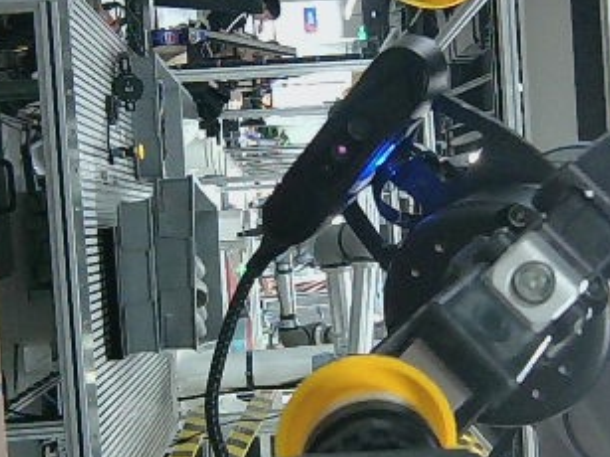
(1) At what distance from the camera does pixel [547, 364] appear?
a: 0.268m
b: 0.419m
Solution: a
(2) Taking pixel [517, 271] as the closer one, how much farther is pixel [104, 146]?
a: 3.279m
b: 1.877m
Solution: b
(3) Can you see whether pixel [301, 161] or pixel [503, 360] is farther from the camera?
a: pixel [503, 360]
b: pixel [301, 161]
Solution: b
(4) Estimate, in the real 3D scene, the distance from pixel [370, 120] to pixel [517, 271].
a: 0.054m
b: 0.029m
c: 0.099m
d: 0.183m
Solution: c
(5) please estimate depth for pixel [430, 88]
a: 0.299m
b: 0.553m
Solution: a
